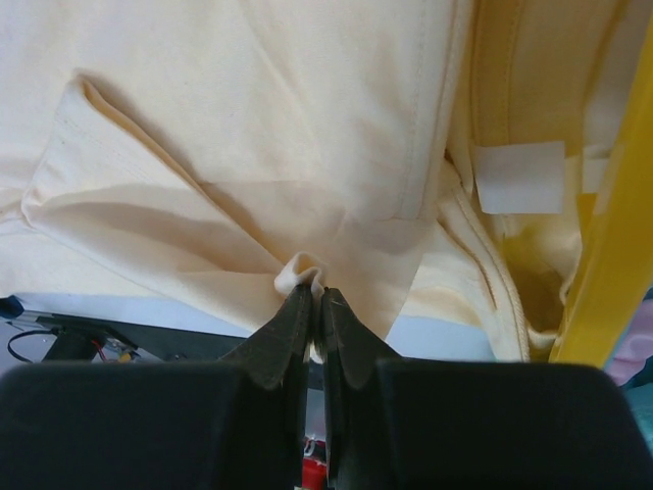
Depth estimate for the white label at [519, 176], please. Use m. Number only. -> 0.13
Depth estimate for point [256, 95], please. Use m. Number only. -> 0.15
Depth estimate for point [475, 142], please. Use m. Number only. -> 0.13
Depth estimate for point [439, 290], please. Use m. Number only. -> 0.21
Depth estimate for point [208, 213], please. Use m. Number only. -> 0.21
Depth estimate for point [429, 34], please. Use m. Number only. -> 0.11
